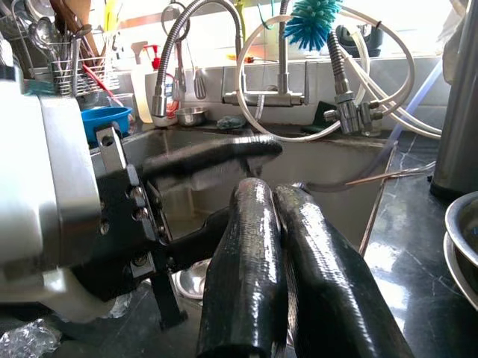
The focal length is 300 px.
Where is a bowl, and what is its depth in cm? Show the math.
Position in the image: (193, 115)
Opposite edges: (176, 117), (205, 115)
Apparent size = sqrt((205 - 176)**2 + (117 - 115)**2) = 29 px
Actual size ~ 7.4 cm
Depth = focal length * actual size / apparent size = 300 * 7.4 / 29 = 76.6 cm
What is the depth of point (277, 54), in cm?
63.3
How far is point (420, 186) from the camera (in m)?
0.34
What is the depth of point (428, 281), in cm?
21.6
